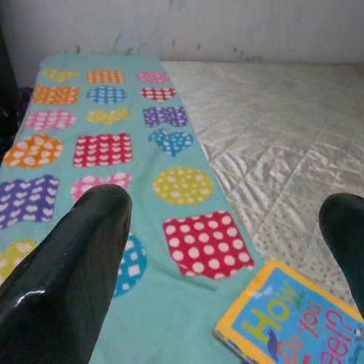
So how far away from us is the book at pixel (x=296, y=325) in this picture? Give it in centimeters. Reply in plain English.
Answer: The camera is separated from the book at pixel (x=296, y=325) by 43.4 centimeters.
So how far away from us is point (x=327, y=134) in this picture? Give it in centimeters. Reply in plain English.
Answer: The camera is separated from point (x=327, y=134) by 95.9 centimeters.
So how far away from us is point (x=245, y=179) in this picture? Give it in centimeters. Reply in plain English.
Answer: The camera is separated from point (x=245, y=179) by 74.2 centimeters.
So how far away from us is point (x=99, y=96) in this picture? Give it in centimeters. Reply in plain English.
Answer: The camera is separated from point (x=99, y=96) by 105.5 centimeters.
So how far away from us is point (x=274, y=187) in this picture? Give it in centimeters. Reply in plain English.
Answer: The camera is separated from point (x=274, y=187) by 72.1 centimeters.
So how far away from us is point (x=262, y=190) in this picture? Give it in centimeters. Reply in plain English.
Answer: The camera is separated from point (x=262, y=190) by 71.1 centimeters.
